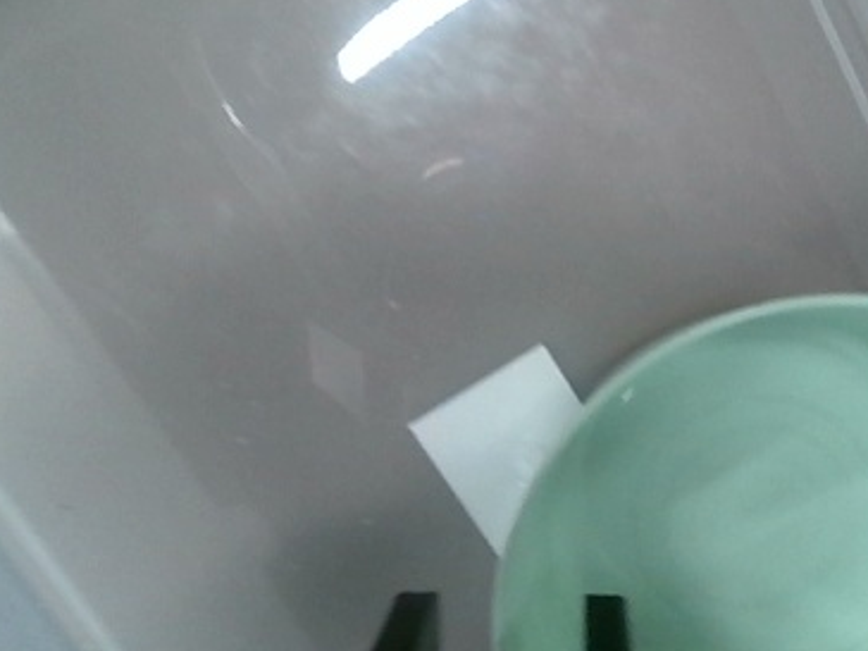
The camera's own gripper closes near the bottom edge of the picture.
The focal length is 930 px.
how much distance between gripper fingers and the bowl at pixel (854,521)
A rough figure will do.
89 millimetres.

